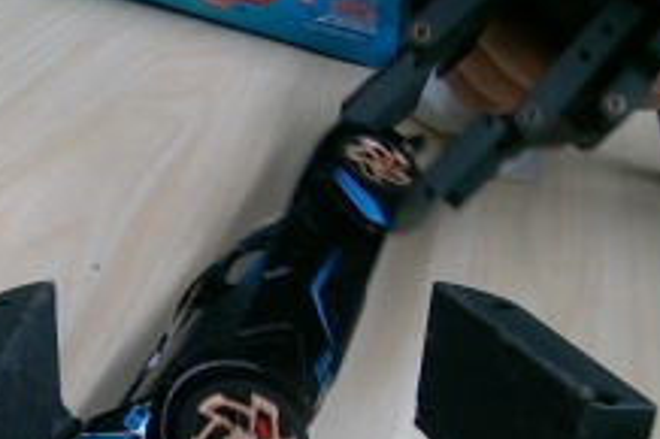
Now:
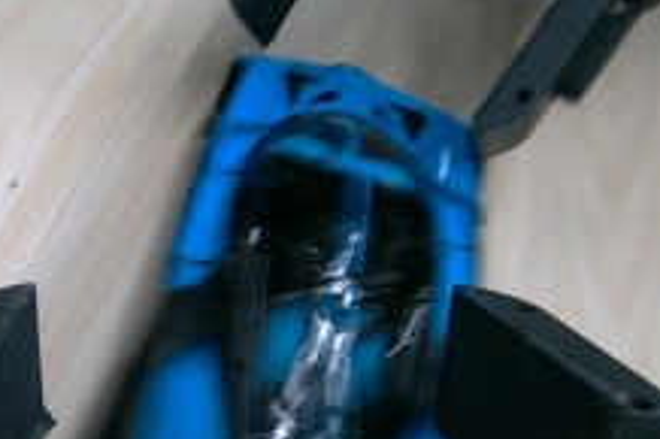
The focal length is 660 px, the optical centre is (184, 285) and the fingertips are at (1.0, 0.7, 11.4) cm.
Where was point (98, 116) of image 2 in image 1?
[164, 218]
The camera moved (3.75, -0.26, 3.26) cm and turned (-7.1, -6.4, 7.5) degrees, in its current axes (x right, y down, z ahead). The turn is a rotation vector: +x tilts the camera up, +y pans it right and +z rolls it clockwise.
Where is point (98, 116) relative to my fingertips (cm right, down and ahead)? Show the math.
In image 1: (164, 218)
Lens distortion: small
Corrected for the turn = (164, 218) rotated by (7.1, 6.4, -7.5) degrees = (224, 132)
Shift in x = 224 − 98 = 126 px
Pixels from centre = 224 − 184 = 40 px
Depth = (focal length × move right − pixels from centre × move ahead) ÷ shift = (660 × 3.75 − 40 × 3.26) ÷ 126 = (2475 − 130.4) ÷ 126 = 2344.6 ÷ 126 = 18.6 cm
Right of the camera = (x − centre x) × depth ÷ focal length = (98 − 184) × 18.6 ÷ 660 = -2.4 cm
Down from the camera = (y − centre y) × depth ÷ focal length = (116 − 285) × 18.6 ÷ 660 = -4.8 cm
From the fingertips = (right, down, depth) − fingertips = (-2.4, -4.8, 18.6) − (1.0, 0.7, 11.4) = (-3.4, -5.5, 7.2) cm
Is that point where the fingertips would close? no
